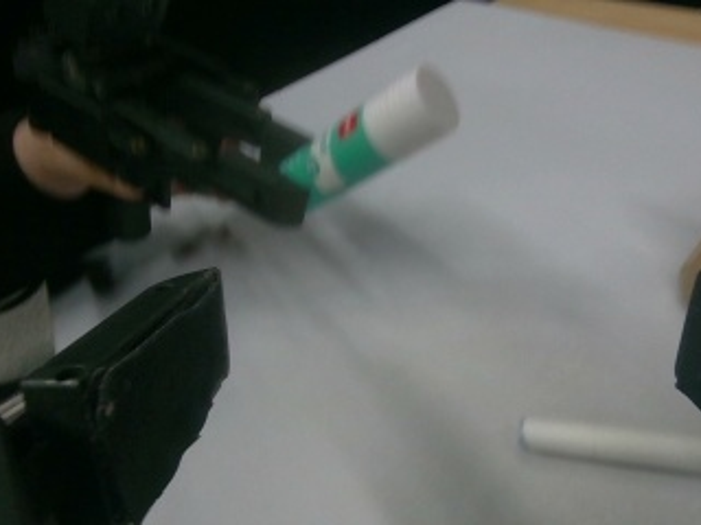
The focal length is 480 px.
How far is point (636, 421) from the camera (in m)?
0.19
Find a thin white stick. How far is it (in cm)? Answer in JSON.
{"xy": [638, 447], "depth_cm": 17.0}
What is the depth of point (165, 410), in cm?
6.8
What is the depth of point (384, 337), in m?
0.24
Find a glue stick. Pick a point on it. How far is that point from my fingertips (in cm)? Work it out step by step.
Where the fingertips would meet: at (439, 298), depth: about 11.2 cm
Glue stick: at (371, 134), depth: about 16.9 cm
Ahead = object depth - fingertip depth = 16.9 - 11.2 = 5.7 cm
Right of the fingertips: about -2.0 cm
Down from the fingertips: about -5.4 cm
Distance = sqrt(ahead^2 + right^2 + down^2) = sqrt(5.7^2 + (-2.0)^2 + (-5.4)^2) = 8.1 cm
